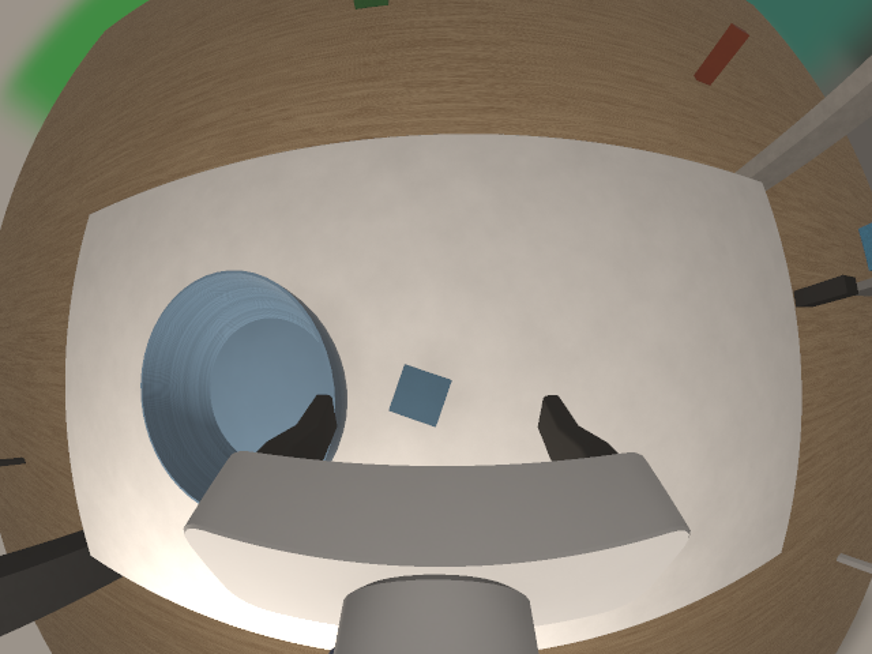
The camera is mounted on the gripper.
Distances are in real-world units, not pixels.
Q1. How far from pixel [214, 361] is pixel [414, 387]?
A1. 222mm

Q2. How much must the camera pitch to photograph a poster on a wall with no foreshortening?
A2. 81°

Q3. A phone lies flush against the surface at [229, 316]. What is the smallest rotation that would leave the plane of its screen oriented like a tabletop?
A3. 63°

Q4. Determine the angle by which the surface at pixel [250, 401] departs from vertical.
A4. 90°

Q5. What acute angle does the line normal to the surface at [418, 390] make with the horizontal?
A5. 90°

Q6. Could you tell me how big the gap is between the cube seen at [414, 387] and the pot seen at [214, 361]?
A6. 33mm

